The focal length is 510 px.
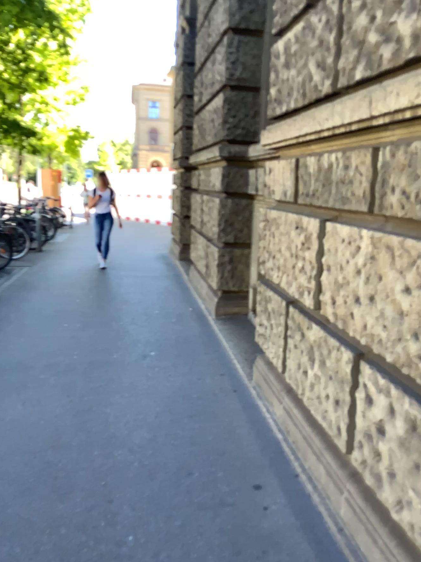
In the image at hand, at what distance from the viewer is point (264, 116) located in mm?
4755

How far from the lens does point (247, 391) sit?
3556 mm

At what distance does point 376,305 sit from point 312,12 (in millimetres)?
1573

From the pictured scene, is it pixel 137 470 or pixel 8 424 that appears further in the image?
pixel 8 424

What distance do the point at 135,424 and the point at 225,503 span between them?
913 millimetres

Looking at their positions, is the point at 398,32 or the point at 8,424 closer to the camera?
the point at 398,32

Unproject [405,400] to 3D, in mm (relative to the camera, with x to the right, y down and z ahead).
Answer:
(638, 392, 1653)

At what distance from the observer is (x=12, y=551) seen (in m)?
2.04

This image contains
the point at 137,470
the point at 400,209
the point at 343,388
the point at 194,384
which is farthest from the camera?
the point at 194,384

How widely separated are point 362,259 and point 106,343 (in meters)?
3.09

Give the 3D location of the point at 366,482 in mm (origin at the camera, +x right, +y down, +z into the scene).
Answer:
(598, 768, 1935)

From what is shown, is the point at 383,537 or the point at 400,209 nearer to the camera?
the point at 400,209

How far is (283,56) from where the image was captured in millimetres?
2955

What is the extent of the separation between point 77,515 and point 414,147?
2.02 m

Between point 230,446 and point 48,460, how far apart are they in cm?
97

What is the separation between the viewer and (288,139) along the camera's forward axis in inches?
109

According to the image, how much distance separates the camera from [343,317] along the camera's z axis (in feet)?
7.03

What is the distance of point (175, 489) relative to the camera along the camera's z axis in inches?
96.2

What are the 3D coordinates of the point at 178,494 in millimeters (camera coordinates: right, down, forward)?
(-153, 1007, 2408)

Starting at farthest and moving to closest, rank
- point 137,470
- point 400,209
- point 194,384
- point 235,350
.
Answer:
1. point 235,350
2. point 194,384
3. point 137,470
4. point 400,209

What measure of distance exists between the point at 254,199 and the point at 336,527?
3.17m

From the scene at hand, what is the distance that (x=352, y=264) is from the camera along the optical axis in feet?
6.66

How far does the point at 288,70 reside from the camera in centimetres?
290
